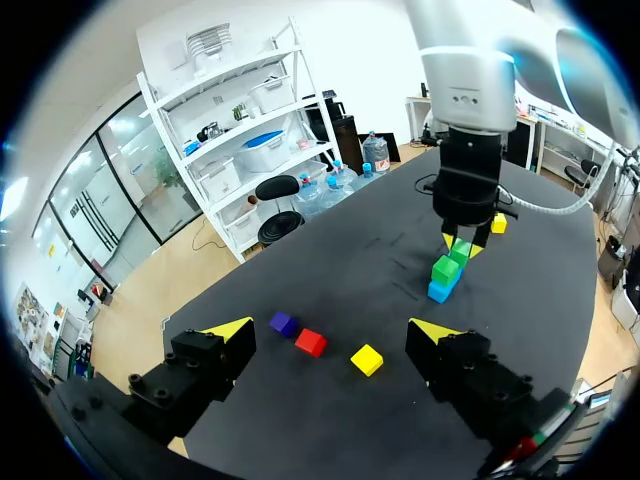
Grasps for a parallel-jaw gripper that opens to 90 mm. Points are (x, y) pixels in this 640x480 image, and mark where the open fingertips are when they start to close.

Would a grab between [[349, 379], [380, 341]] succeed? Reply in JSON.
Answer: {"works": true}

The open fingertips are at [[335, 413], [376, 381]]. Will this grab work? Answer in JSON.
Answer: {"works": false, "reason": "slips"}

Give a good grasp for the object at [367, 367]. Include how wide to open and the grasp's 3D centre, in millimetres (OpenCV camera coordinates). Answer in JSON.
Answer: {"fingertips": [[354, 375], [381, 349]], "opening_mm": 53, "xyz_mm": [52, 160, 249]}

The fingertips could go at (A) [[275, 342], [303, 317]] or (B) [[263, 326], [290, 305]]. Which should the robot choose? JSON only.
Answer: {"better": "A", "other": "slips"}

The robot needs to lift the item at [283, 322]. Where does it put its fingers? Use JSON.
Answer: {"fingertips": [[264, 330], [307, 320]]}

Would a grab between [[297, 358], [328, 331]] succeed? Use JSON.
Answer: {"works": true}

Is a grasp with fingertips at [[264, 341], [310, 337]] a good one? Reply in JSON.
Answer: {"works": false, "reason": "finger_hits_object"}

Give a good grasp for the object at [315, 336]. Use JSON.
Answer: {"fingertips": [[303, 364], [321, 328]]}

